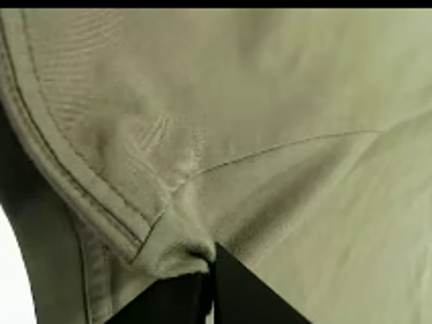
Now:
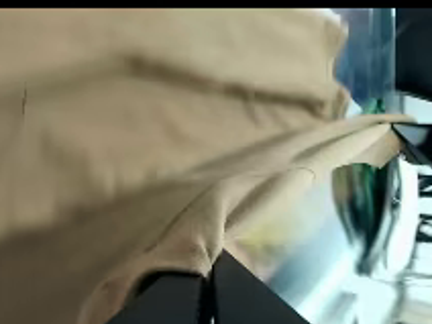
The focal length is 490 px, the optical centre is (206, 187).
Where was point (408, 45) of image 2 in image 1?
out of view
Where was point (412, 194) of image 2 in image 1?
out of view
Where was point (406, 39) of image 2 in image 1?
out of view
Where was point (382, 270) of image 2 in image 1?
out of view
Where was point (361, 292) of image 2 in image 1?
out of view
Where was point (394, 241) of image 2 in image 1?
out of view
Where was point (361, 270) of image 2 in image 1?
out of view
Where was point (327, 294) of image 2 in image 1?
out of view
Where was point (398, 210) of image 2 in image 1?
out of view
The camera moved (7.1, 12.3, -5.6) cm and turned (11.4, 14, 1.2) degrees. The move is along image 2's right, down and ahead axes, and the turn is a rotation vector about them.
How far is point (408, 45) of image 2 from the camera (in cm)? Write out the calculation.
Match in image 1: out of view, so can't triangulate
Depth by eye ~ 161.8 cm
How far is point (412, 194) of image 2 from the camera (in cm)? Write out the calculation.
Match in image 1: out of view, so can't triangulate
Depth by eye ~ 96.5 cm
